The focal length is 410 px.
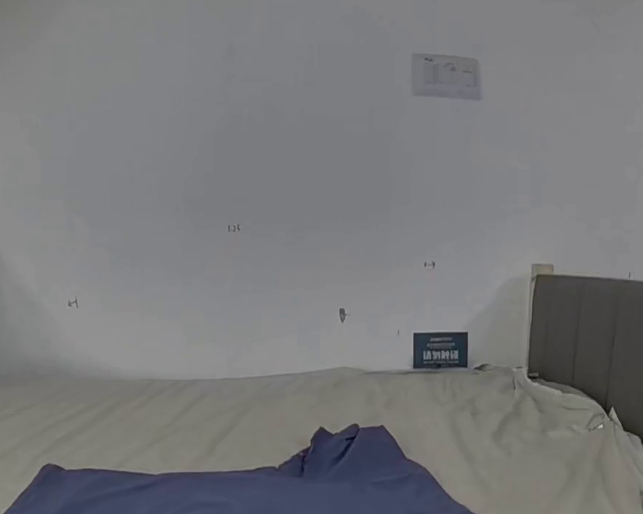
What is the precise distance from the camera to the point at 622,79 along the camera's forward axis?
1.224 metres

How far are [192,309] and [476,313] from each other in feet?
3.011

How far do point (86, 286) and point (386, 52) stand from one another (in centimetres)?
128.1

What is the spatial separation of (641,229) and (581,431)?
1004 mm

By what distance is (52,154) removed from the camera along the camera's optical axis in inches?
55.11

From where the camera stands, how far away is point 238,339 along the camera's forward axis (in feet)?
4.277

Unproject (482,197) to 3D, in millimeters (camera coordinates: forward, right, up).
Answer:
(1253, 496, 208)

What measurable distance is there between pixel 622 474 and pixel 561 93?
1280mm

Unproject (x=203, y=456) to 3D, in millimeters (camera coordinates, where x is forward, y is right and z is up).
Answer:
(645, -218, -331)

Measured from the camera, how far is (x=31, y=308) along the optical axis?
4.559ft

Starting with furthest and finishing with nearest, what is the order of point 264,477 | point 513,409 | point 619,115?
1. point 619,115
2. point 513,409
3. point 264,477

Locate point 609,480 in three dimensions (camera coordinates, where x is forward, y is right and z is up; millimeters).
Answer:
(423, 410, -300)

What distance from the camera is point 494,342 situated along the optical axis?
1229 mm

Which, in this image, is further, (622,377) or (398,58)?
(398,58)

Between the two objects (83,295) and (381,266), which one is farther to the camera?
(83,295)

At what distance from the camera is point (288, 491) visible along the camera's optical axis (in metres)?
0.505

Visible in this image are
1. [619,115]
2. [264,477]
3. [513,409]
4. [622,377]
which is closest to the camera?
[264,477]

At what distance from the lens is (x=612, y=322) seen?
0.668m

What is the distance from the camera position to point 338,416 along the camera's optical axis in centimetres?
81.2

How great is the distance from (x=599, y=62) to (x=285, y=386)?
1.576 m

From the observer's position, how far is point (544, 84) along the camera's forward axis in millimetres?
1249

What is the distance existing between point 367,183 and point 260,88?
486mm

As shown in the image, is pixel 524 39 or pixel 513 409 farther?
pixel 524 39
